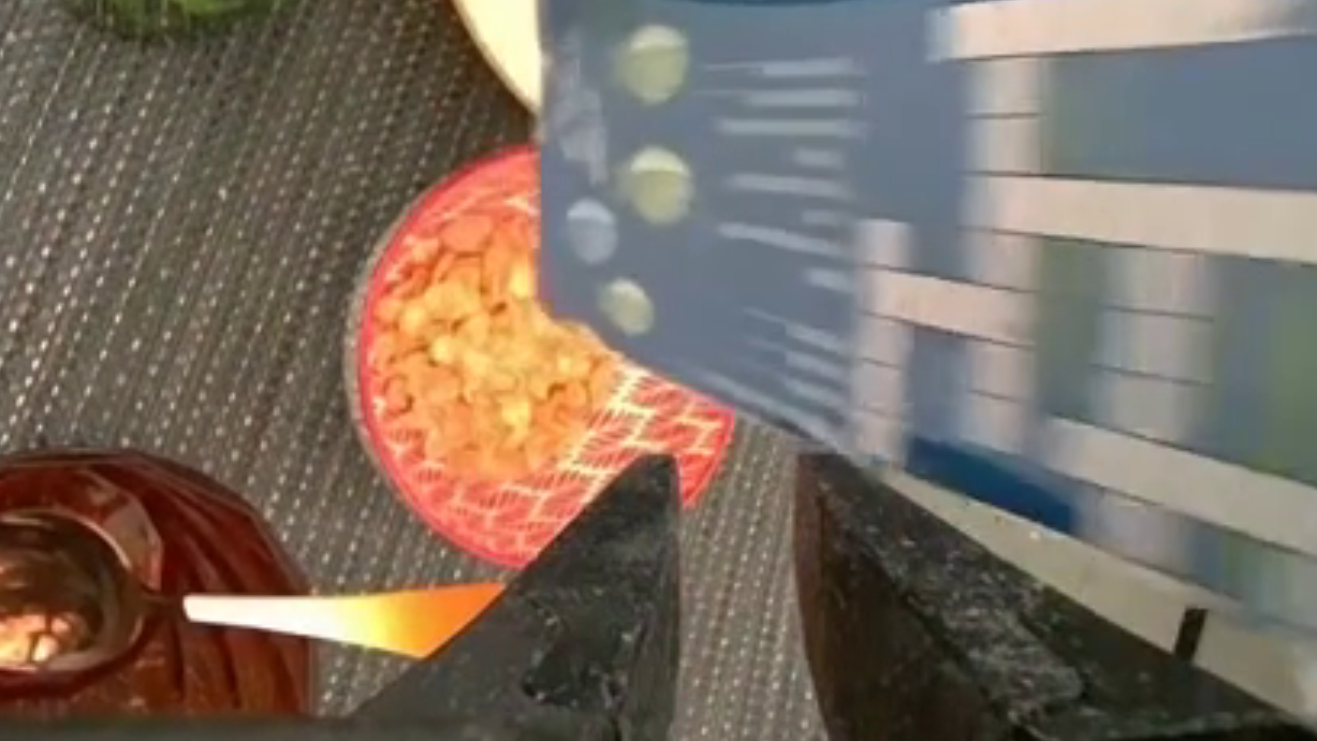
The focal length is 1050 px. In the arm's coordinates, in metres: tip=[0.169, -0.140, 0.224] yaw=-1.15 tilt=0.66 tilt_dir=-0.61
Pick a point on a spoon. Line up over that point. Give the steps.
Spoon: pixel (33, 604)
Spot straight below the gripper: (247, 377)
Gap right in the image: about -0.055 m
Gap up in the image: about -0.048 m
Image right, in the arm's axes = (cos(yaw), sin(yaw)) = (cos(-1.15), sin(-1.15)) = (0.408, -0.913)
Image up, in the arm's axes = (-sin(yaw), cos(yaw)) = (0.913, 0.408)
Move = gap right * image right + gap up * image up = -0.055 * (0.408, -0.913) + (-0.048) * (0.913, 0.408) = (-0.066, 0.031) m
New position = tip + move = (0.169, -0.140) + (-0.066, 0.031) = (0.103, -0.109) m
Distance to move = sqrt((-0.066)^2 + 0.031^2) = 0.073 m
Lined up to begin with (within 0.02 m)? 0.073 >= 0.02, so no
